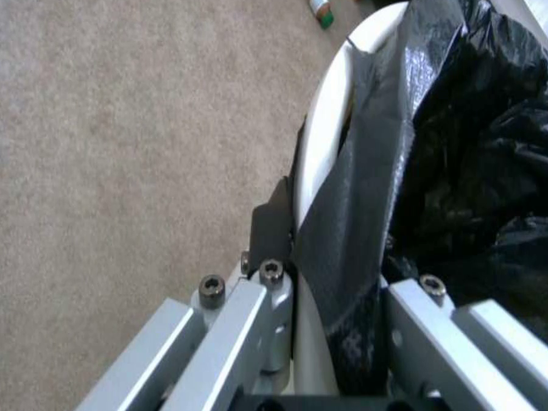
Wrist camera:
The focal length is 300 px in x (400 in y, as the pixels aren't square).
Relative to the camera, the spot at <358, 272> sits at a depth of 93 mm.
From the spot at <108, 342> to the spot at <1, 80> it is 321 mm.
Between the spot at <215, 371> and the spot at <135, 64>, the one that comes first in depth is the spot at <215, 371>.
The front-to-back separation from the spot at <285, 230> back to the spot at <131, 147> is 378 mm.
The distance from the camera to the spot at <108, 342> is 388 mm.
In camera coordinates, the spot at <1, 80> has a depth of 420 mm.
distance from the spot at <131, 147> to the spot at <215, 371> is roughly 493 mm
